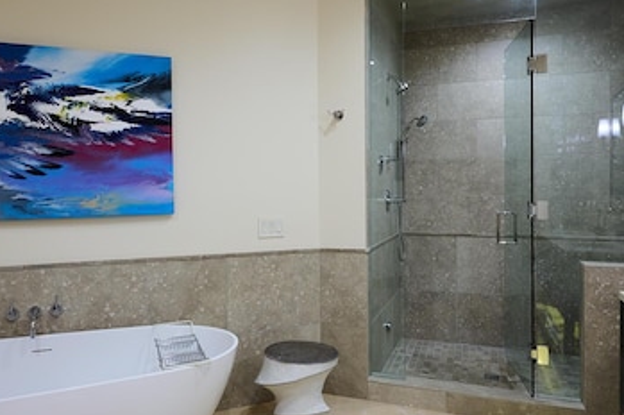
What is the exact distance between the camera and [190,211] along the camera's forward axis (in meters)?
2.74

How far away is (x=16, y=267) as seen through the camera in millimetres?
2341

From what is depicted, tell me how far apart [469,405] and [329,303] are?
990mm

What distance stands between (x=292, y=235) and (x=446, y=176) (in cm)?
152

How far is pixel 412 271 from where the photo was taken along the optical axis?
154 inches

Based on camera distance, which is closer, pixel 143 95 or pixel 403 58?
pixel 143 95

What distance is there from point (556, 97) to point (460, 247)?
1.30 meters

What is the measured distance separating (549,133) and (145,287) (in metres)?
2.91

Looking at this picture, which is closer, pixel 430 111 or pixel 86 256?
pixel 86 256

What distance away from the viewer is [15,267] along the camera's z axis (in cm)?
234

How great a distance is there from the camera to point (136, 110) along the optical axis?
255 cm

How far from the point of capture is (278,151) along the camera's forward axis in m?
2.94

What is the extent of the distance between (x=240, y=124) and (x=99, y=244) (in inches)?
42.2

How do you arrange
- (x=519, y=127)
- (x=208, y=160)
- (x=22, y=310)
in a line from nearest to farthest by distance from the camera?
1. (x=22, y=310)
2. (x=208, y=160)
3. (x=519, y=127)

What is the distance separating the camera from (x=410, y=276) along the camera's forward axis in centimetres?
392

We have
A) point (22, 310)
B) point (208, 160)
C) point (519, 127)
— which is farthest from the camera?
point (519, 127)

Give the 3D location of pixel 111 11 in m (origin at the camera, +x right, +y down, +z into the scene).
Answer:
(-1.12, -1.09, 2.51)

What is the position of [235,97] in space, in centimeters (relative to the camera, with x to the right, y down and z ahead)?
(-48, -67, 282)

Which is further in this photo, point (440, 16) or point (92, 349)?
point (440, 16)

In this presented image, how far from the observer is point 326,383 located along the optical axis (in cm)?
309

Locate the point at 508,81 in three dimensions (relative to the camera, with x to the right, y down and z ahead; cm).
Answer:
(143, -93, 354)

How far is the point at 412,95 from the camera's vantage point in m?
3.83

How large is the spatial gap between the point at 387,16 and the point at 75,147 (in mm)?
2236
